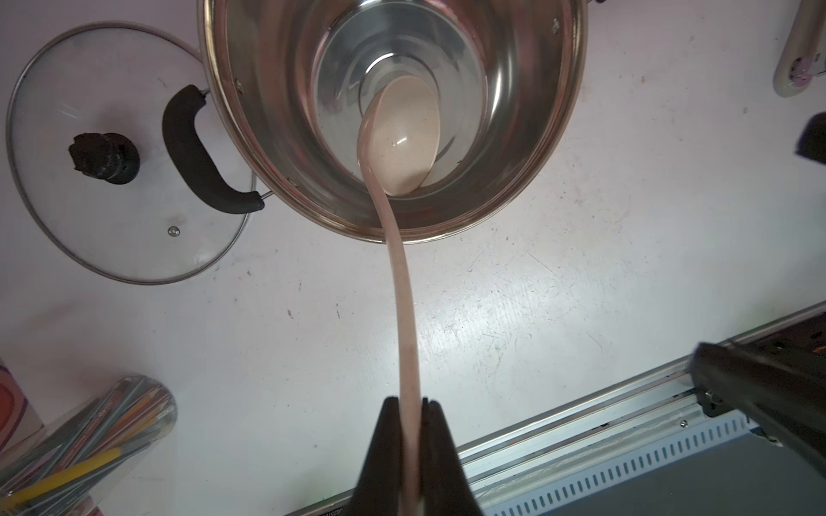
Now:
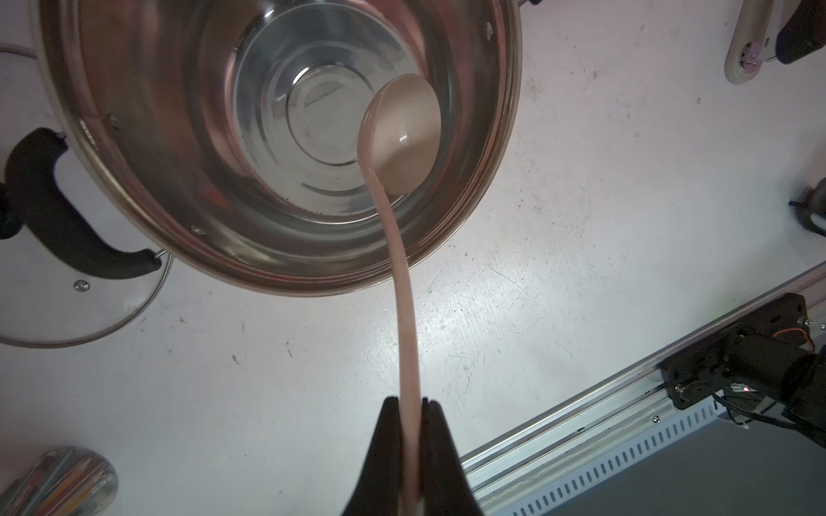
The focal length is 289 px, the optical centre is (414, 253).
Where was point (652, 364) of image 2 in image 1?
[682, 367]
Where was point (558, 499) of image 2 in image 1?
[577, 493]
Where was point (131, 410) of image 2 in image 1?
[196, 349]
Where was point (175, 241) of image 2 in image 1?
[278, 184]
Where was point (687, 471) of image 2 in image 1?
[713, 483]
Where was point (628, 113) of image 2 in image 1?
[673, 118]
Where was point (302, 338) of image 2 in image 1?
[350, 301]
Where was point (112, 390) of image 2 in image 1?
[183, 329]
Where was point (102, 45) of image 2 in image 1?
[238, 23]
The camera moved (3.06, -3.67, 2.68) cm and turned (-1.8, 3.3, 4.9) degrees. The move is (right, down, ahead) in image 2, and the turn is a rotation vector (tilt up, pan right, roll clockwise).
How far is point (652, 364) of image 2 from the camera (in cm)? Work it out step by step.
Same point in image 1: (682, 367)
Lens distortion: small
Without the rotation = (682, 367) rotated by (1.8, -3.3, -4.9) degrees = (658, 330)
Shift in y = 330 - 364 = -34 px
Pixels from centre = 330 - 253 = 77 px
Depth = (focal length * move down - pixels from centre * move ahead) / shift = (289 * (-3.67) - 77 * 2.68) / (-34) = (-1060.63 - 206.36) / (-34) = -1266.99 / (-34) = 37.3 cm
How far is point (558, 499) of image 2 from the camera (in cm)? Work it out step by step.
Same point in image 1: (577, 493)
Lens distortion: small, but non-square pixels can throw off triangulation
Depth: about 38.7 cm
